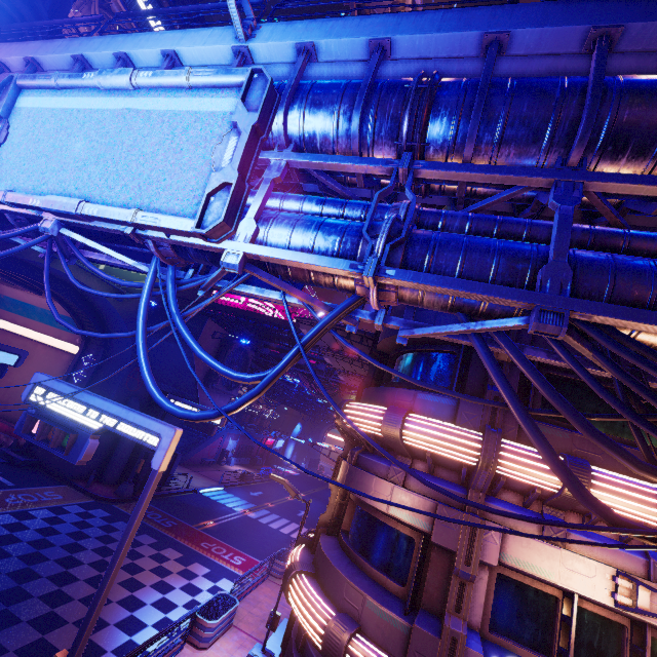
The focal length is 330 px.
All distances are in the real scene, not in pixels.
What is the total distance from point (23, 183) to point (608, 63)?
1118 cm

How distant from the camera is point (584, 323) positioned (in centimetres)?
453

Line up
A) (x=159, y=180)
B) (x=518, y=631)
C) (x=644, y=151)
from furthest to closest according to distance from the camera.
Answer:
(x=518, y=631) > (x=159, y=180) > (x=644, y=151)

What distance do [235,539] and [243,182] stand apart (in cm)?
2433

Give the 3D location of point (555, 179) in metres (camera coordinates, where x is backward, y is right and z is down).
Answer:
(-5.00, 3.46, -2.28)

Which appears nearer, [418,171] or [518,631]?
[418,171]

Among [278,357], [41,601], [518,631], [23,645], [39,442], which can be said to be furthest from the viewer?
[278,357]

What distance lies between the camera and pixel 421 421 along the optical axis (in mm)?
7777

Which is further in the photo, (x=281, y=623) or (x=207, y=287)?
(x=281, y=623)

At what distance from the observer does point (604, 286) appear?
4555mm

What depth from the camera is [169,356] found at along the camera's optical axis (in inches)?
989

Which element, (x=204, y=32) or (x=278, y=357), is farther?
(x=278, y=357)

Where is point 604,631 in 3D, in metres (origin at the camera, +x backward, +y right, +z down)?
(-6.56, 5.51, 6.06)

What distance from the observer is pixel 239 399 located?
5871 mm

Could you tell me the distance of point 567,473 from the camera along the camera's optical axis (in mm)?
4434

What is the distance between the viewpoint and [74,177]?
6.54 meters

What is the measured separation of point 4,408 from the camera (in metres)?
26.3

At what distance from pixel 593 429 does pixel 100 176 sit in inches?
373

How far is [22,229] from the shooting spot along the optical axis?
26.8 ft

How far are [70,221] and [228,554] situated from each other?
20.3 meters

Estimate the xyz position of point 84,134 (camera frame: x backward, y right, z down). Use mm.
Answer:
(-6719, -4987, -3958)

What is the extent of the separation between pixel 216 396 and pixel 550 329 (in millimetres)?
27124

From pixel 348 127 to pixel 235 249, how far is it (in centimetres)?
310
